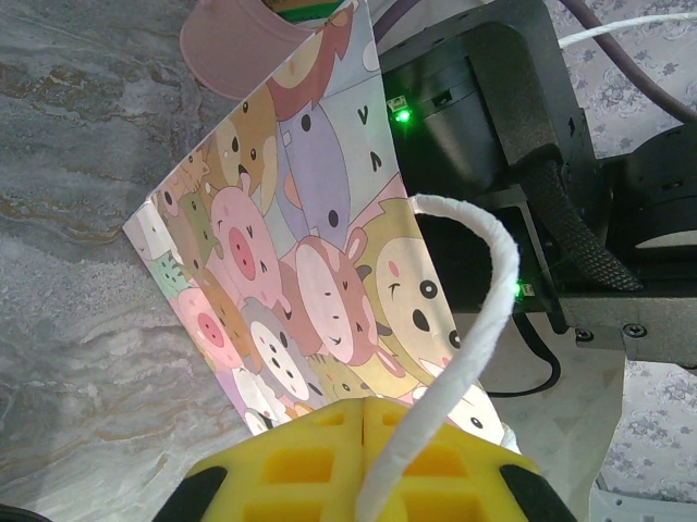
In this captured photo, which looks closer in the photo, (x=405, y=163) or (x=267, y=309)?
(x=405, y=163)

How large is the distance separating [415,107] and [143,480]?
30.2cm

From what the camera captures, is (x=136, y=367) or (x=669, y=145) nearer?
(x=669, y=145)

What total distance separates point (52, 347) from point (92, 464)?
0.081m

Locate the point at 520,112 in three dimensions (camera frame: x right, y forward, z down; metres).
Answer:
(0.054, 0.137, -0.048)

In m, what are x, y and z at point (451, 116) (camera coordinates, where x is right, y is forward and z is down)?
(0.033, 0.143, -0.049)

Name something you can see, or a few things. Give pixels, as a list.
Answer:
- bag handle [503,277]

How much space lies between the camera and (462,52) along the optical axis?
5.26 inches

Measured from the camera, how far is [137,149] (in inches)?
13.61

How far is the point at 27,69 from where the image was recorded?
0.309 m

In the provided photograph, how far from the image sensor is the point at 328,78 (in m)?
0.118

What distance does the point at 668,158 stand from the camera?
0.152 metres

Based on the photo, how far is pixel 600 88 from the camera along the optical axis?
515 millimetres

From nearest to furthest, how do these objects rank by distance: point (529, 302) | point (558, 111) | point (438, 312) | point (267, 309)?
point (438, 312)
point (558, 111)
point (529, 302)
point (267, 309)

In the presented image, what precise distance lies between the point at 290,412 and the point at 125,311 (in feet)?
0.506

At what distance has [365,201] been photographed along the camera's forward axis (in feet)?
0.411

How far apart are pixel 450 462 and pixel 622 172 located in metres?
0.149

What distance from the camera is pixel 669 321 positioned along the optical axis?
0.430ft
